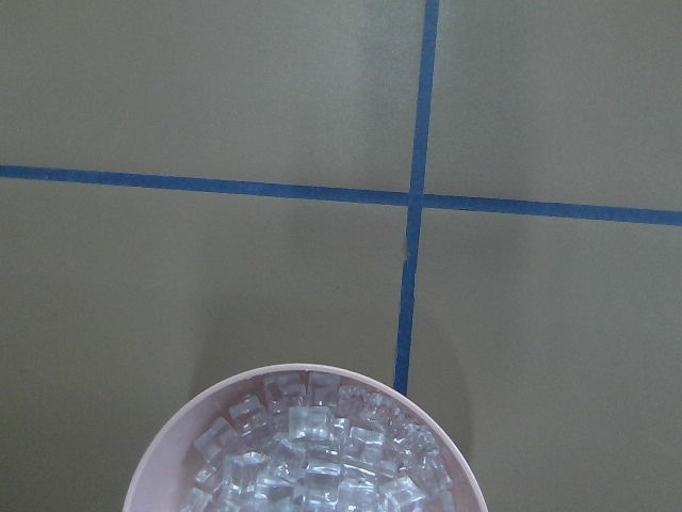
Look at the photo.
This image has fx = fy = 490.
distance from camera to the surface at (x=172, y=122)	384 millimetres.
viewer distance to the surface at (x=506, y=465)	347 millimetres.
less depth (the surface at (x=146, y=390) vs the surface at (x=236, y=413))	The surface at (x=236, y=413).
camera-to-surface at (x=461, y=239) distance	360 millimetres.
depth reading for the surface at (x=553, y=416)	347 millimetres.
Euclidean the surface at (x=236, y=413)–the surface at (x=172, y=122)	225 millimetres.
